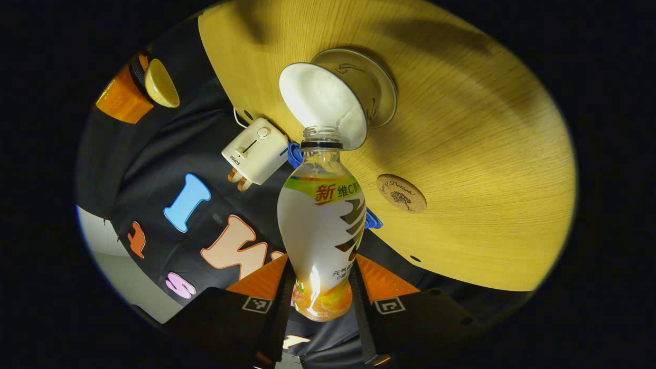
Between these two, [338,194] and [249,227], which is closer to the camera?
[338,194]

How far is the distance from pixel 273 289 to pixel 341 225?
59mm

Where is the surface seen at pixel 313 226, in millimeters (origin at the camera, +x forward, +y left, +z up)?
(85, 8, -25)

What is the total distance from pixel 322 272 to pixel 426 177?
0.543ft

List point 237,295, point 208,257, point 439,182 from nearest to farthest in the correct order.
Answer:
point 237,295 → point 439,182 → point 208,257

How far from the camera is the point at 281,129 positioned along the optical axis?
1.301 feet

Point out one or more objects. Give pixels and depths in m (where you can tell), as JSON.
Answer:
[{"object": "saucer", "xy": [385, 95], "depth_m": 0.106}, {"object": "teacup", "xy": [329, 103]}, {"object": "yellow bowl", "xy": [161, 84]}, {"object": "water bottle", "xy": [320, 227]}, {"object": "wooden table", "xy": [488, 169]}]

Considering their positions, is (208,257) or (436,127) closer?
(436,127)

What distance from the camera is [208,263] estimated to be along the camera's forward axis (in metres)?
0.545

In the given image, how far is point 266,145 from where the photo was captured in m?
0.379

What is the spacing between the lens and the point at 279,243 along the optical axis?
615 millimetres

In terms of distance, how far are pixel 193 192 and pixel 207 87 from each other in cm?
58.1

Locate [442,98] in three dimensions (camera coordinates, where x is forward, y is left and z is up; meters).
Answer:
(0.086, -0.084, 0.071)

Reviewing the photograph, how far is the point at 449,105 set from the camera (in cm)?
8.7

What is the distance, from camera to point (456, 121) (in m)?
0.093

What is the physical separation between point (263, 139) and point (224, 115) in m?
0.533

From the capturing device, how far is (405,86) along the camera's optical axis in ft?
0.334

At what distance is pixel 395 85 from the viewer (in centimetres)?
10.7
